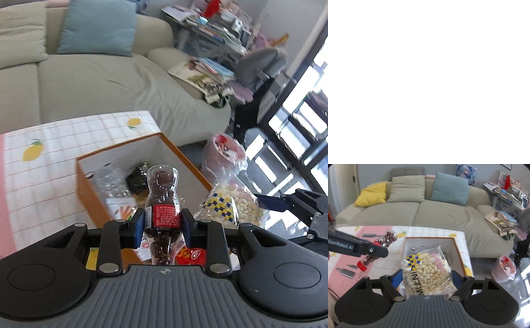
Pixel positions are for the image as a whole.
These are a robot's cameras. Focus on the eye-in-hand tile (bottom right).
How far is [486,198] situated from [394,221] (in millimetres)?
1244

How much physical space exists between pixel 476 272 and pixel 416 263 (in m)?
0.916

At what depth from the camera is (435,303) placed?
5.0cm

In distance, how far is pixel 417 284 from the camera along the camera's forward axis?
0.119 metres

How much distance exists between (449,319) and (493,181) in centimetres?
173.0

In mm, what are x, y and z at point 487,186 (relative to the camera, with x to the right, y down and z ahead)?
(843, -873, 975)

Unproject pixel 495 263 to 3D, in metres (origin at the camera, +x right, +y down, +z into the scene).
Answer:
(0.649, 0.166, 0.757)

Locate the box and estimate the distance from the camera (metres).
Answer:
(453, 256), 0.398 metres

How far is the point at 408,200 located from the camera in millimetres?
960

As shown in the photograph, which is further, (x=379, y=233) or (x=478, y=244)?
(x=478, y=244)

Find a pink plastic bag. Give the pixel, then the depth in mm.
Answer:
(503, 268), 627 mm

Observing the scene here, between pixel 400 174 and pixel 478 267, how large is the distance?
151.9 centimetres

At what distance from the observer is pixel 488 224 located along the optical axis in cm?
80.6

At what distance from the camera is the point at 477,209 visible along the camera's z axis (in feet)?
3.500

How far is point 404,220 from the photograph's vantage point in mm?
718

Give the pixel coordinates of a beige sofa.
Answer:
(429, 217)

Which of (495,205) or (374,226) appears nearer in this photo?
(374,226)

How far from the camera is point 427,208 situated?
856mm

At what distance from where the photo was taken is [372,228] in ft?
2.035

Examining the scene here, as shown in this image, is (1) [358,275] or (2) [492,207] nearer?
(1) [358,275]
